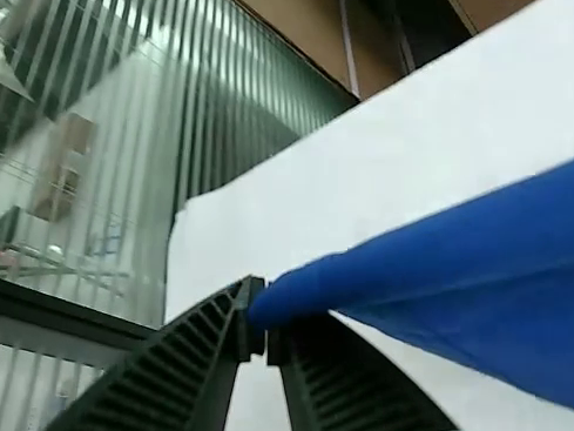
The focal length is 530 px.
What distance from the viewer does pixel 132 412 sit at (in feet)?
0.285

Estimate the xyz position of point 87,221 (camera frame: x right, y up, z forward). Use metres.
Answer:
(-0.263, -0.008, 0.703)

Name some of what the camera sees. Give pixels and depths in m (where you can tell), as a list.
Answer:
- white desk (444, 95): 0.512 m
- blue shirt (502, 271)
- ribbed glass wall (58, 107)

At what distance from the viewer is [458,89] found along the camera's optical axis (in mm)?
505

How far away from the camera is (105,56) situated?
0.848 metres

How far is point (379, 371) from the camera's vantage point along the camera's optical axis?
0.097 metres

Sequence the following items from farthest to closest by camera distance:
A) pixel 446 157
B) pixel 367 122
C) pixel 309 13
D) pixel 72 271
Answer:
pixel 309 13, pixel 72 271, pixel 367 122, pixel 446 157

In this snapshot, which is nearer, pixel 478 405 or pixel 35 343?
pixel 478 405

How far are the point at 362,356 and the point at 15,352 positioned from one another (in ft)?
1.883

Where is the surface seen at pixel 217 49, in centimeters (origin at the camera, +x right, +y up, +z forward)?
(-14.4, 34.5, 110.7)

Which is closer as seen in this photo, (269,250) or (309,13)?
(269,250)

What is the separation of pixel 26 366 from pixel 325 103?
3.314ft

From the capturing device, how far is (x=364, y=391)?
0.093 m

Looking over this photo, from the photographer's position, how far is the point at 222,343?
10.8cm

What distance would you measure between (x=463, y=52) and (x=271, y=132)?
649mm

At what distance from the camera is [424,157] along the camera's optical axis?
49.5 centimetres

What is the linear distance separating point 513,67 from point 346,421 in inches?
18.27

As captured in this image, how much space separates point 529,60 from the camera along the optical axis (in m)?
0.467
